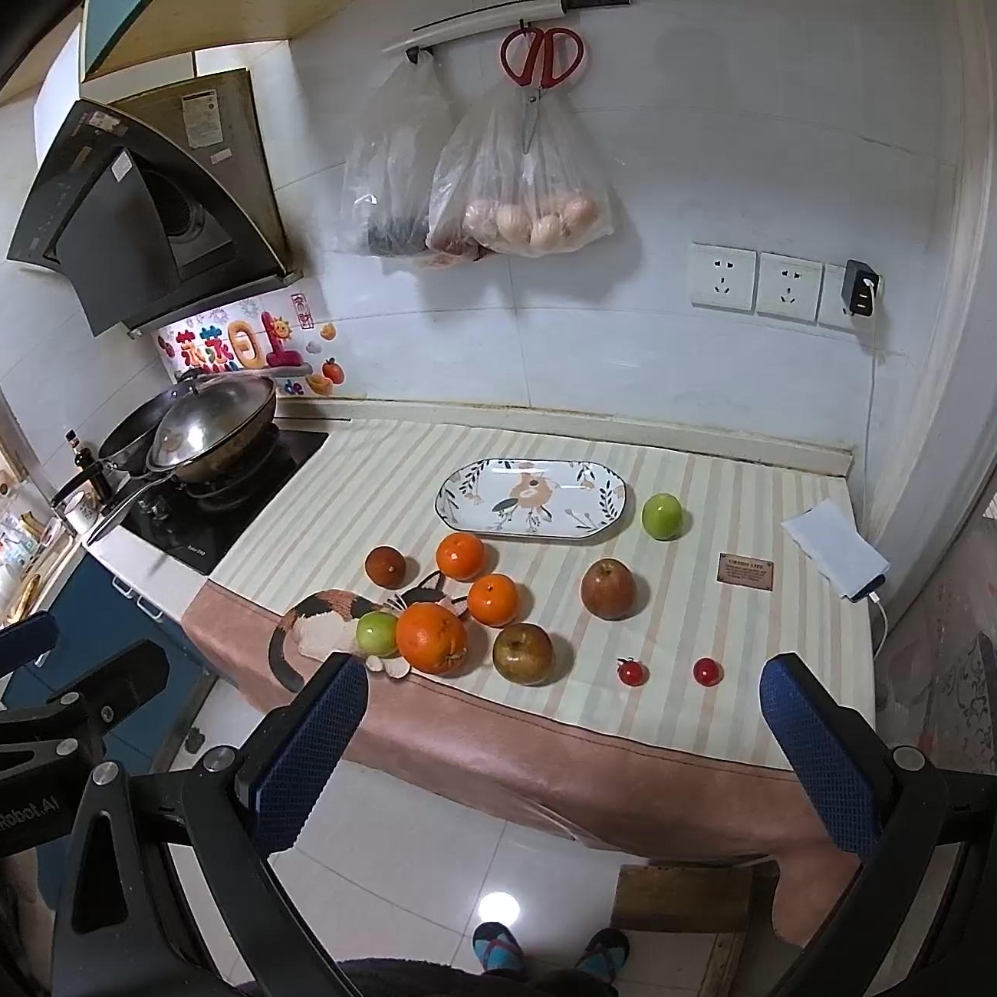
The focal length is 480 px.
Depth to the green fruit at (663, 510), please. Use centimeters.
59.9 centimeters
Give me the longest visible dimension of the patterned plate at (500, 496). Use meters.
0.278 meters
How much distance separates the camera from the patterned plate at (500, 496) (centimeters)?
70.9 centimeters
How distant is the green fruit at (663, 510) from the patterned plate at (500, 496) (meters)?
0.249 meters
